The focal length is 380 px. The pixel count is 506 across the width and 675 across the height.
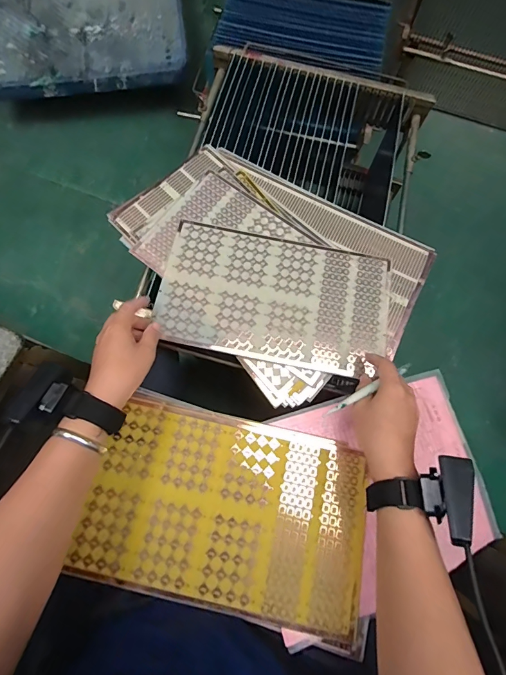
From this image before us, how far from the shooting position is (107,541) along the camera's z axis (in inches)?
16.84

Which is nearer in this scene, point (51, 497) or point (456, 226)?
point (51, 497)

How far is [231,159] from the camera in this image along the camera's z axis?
58.8cm

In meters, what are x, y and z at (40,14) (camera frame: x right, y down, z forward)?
(-0.620, -0.948, 1.044)

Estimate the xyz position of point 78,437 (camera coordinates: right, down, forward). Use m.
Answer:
(-0.164, 0.092, 0.369)

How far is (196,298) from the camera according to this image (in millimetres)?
518

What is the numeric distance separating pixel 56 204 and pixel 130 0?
0.656 meters

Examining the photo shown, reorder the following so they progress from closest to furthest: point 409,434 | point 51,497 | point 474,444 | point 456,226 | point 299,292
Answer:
point 51,497 → point 409,434 → point 299,292 → point 474,444 → point 456,226

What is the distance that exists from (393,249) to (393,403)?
25.0cm

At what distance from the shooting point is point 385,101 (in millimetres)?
658

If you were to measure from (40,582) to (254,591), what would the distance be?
210 mm

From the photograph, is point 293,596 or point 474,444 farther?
point 474,444

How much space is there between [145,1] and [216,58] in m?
0.665

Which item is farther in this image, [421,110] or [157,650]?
[421,110]

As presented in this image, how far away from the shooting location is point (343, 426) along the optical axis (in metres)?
0.473

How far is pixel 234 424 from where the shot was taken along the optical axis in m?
0.469

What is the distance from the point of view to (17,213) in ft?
3.518

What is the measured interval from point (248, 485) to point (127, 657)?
6.99 inches

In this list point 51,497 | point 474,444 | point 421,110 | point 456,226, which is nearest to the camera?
point 51,497

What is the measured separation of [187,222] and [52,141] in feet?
2.899

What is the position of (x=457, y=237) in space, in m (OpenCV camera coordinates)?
(0.609, -0.300, 1.083)

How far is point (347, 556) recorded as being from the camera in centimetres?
43.0

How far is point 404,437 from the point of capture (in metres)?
0.397
